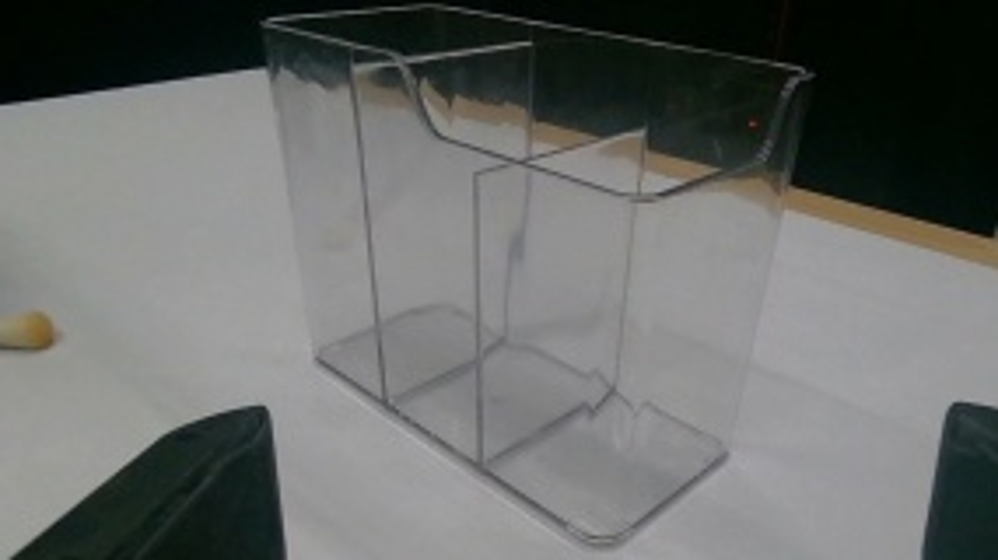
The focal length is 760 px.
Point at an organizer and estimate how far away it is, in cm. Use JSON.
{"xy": [509, 327], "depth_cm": 16.7}
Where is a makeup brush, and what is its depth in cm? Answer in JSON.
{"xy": [22, 330], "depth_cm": 24.2}
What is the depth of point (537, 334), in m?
0.16
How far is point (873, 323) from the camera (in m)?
0.28
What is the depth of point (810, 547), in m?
0.18
